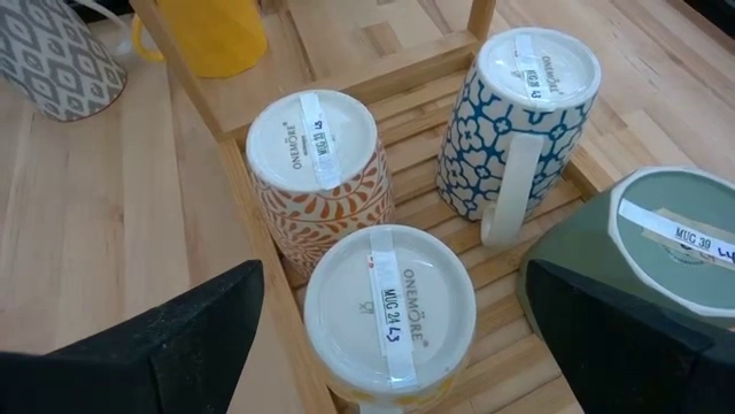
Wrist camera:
Is the orange-patterned mug at pixel (315, 153) on the gripper's right or left side? left
Check whether the green mug at pixel (647, 239) sits less than 9.7 inches away from the jaw tips. (Y/N) Y
if the hand moves 7.2 inches straight ahead, does it still fall short of the yellow mug at pixel (215, 27)
(Y/N) Y
In which direction and by how much should the end effector translate sideways to align with the yellow mug at pixel (215, 27)? Roughly is fine. Write numbers in words. six inches to the left
With 5.9 inches more along my pointing direction, would I still be short of the blue-patterned mug at pixel (532, 82)? (Y/N) N
